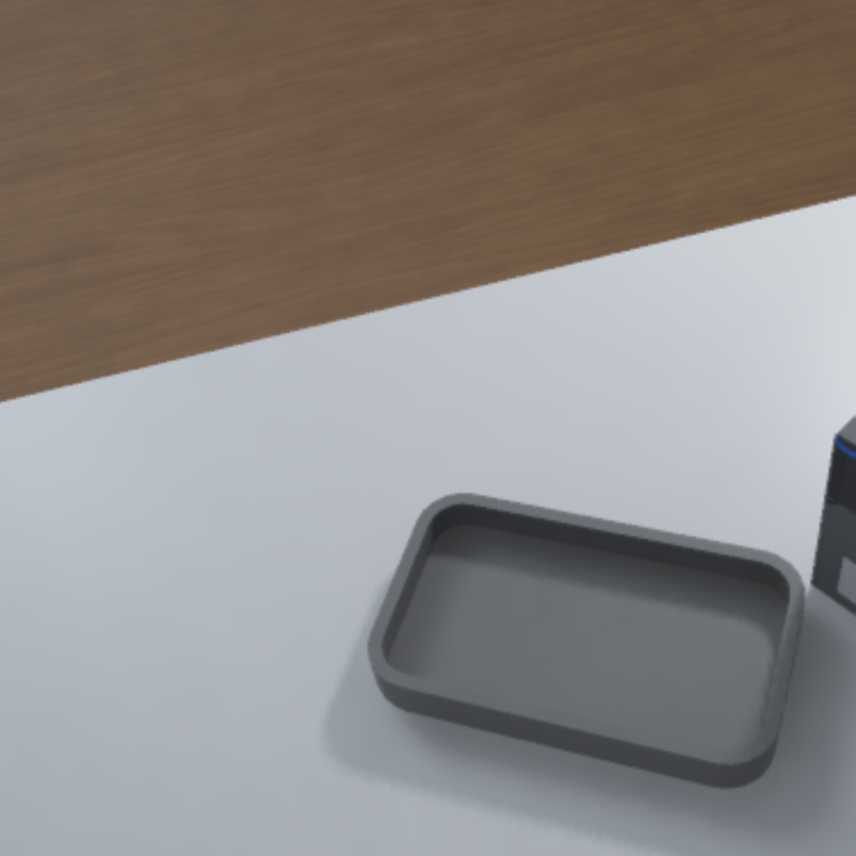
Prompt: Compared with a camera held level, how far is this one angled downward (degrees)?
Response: 50

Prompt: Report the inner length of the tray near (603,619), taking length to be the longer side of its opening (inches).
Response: 6.3

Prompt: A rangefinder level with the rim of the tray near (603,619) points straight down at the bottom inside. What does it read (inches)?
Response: 0.6

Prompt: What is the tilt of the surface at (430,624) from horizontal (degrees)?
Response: 0

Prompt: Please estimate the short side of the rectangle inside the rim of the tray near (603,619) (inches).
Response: 3.5

